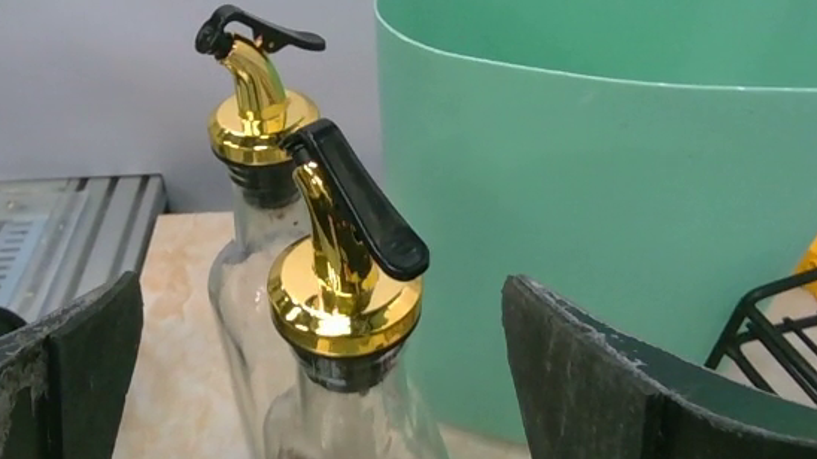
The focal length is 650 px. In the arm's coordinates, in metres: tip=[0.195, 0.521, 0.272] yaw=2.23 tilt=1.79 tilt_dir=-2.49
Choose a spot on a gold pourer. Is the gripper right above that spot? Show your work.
Gold pourer: pixel (345, 274)
Spot straight below the gripper: (321, 292)
Gap right in the image ≈ 0.004 m
Gap up in the image ≈ -0.007 m (as if seen from straight overhead; perspective puts the point's pixel above the landing spot)
Image right, in the arm's axes = (cos(yaw), sin(yaw)) = (cos(2.23), sin(2.23)) = (-0.612, 0.790)
Image up, in the arm's axes = (-sin(yaw), cos(yaw)) = (-0.790, -0.612)
Move = gap right × image right + gap up × image up = 0.004 × (-0.612, 0.790) + (-0.007) × (-0.790, -0.612) = (0.003, 0.007) m
New position = tip + move = (0.195, 0.521) + (0.003, 0.007) = (0.198, 0.528) m
Length of the move = √(0.003² + 0.007²) = 0.008 m
Lined up (within 0.02 m)? 0.008 < 0.02, so yes
